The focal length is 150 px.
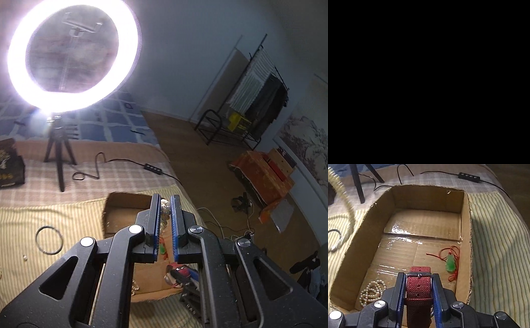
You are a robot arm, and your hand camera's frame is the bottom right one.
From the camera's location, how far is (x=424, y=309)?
105 mm

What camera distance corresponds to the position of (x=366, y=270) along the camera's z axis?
23.9cm

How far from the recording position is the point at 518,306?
196 mm

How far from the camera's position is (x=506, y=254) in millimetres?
248

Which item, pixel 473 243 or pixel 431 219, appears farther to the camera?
pixel 431 219

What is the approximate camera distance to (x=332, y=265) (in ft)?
0.836

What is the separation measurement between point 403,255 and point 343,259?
0.108 meters

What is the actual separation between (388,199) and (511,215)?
28.6 cm

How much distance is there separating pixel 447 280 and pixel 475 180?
0.324 metres

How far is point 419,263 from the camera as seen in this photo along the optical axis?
24.9 centimetres

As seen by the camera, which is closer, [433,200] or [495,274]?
[495,274]

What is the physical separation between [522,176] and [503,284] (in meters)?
1.384

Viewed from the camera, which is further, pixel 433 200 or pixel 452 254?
pixel 433 200

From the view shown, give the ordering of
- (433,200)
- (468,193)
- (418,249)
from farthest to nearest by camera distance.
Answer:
(468,193)
(433,200)
(418,249)

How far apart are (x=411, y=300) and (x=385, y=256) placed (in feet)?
0.569

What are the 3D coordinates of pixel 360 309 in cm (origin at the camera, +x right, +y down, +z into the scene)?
(-10.9, 10.6, 20.2)

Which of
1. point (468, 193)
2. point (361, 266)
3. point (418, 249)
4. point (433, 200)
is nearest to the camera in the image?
point (361, 266)

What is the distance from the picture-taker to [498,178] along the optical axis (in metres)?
1.049

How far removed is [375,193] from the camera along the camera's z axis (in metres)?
0.397

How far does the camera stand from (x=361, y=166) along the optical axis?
579 mm

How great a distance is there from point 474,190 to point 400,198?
208mm

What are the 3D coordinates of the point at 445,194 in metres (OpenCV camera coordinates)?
(0.036, -0.105, 0.283)

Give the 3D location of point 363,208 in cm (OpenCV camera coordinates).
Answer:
(-17.6, -10.2, 35.7)
